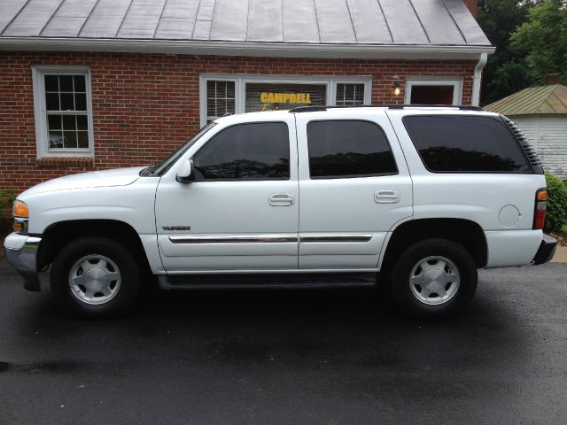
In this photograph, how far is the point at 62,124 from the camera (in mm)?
9375

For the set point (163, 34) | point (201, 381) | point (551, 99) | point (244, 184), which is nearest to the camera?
point (201, 381)

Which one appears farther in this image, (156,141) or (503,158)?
(156,141)

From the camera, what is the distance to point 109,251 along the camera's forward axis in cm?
451

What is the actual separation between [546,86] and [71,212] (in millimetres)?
18439

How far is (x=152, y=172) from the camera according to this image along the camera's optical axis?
478 cm

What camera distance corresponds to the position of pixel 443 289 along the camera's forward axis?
15.4ft

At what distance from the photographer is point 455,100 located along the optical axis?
31.2ft

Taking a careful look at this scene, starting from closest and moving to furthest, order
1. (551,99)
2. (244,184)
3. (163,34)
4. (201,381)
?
(201,381), (244,184), (163,34), (551,99)

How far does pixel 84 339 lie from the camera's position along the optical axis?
14.0ft

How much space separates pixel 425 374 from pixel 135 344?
2.35m

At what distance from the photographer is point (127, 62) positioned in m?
9.02

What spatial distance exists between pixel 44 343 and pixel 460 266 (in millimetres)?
3714

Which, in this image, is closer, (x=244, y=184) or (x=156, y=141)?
(x=244, y=184)

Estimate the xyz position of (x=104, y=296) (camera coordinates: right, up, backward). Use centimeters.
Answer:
(-168, -78, -466)

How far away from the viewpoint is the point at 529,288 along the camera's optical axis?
585 cm

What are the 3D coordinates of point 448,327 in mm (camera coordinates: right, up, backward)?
(1530, -1062, -4617)

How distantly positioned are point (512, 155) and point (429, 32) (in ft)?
18.5

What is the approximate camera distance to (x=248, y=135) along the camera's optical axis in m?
4.61

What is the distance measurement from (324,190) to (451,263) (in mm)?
1383

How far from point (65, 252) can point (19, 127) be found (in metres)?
5.76

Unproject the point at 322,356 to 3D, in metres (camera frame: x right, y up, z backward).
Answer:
(0.31, -1.15, -3.98)

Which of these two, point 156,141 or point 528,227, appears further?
point 156,141
